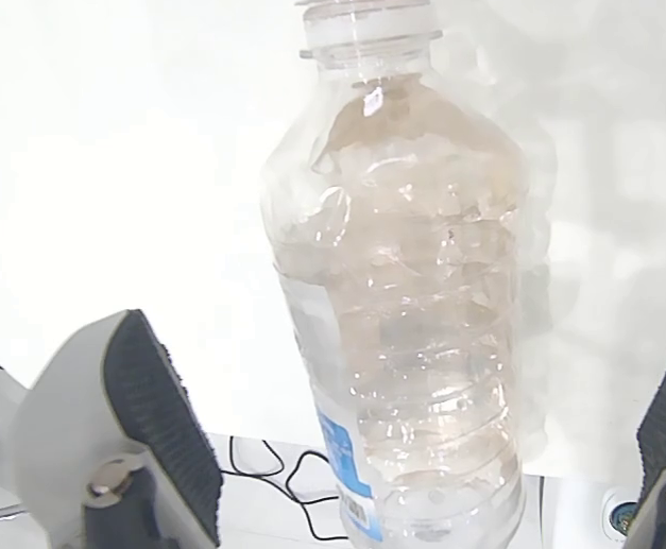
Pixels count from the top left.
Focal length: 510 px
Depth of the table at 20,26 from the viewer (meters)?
0.19 meters.

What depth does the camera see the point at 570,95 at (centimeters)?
14 centimeters.

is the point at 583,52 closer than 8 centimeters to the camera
No.

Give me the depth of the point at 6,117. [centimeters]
21 centimeters.

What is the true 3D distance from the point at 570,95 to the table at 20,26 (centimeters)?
18 centimeters.

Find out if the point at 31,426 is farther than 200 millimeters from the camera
No.

